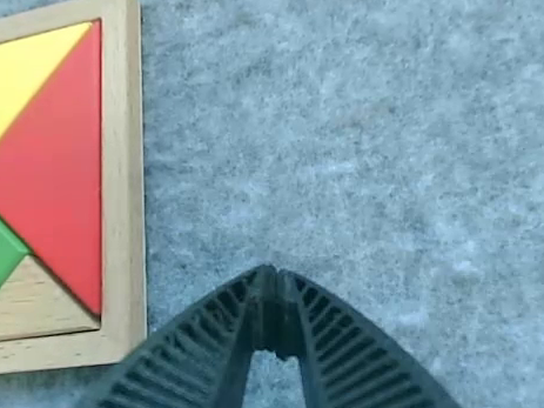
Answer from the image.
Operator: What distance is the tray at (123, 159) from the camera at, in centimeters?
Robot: The estimated depth of the tray at (123, 159) from the camera is 16.5 cm.
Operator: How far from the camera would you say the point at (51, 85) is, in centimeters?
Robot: In camera coordinates, the point at (51, 85) has a depth of 17.8 cm.
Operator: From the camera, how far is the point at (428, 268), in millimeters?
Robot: Relative to the camera, the point at (428, 268) sits at a depth of 139 mm.
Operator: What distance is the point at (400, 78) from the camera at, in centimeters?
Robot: The camera sees the point at (400, 78) at a depth of 15.2 cm.
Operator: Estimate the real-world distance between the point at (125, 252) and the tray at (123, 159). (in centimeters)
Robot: distance from the point at (125, 252) to the tray at (123, 159) is roughly 2.8 cm
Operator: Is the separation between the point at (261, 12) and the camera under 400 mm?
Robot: yes
